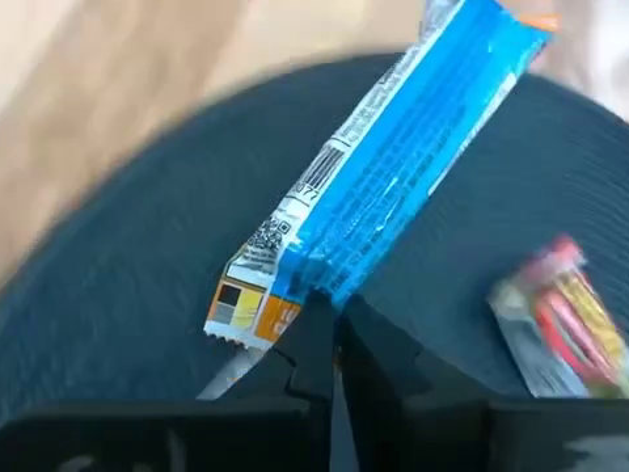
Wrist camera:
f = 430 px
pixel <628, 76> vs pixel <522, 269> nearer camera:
pixel <522, 269>
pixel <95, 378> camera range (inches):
4.1
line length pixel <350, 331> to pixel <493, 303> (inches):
3.4
